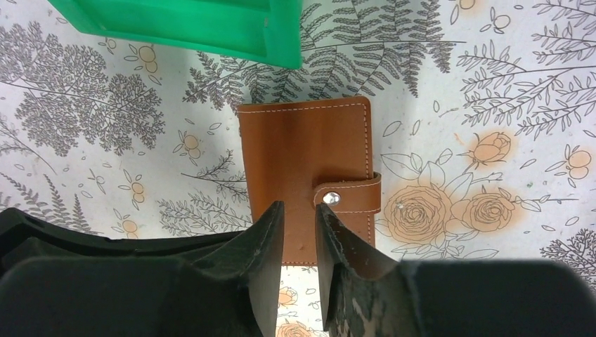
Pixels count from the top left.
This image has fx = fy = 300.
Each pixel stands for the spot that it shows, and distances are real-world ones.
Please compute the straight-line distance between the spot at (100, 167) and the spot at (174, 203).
about 62 millimetres
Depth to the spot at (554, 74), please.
about 151 millimetres
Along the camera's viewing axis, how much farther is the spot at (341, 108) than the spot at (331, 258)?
about 73 millimetres
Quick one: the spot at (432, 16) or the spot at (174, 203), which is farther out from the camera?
the spot at (174, 203)
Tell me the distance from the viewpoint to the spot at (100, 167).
about 223 millimetres
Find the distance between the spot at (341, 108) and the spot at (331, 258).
about 93 millimetres
